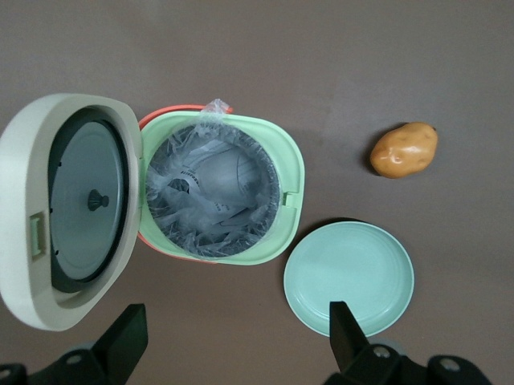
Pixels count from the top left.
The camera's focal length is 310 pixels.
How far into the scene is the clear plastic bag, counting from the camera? 32 cm.
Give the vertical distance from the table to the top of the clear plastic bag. 19 cm.
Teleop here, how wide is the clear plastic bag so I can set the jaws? 13 cm.
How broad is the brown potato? 6 cm.
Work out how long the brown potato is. 9 cm.
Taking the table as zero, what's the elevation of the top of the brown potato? 6 cm.
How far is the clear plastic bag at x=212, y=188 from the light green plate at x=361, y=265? 30 cm.
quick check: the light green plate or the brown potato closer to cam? The brown potato.
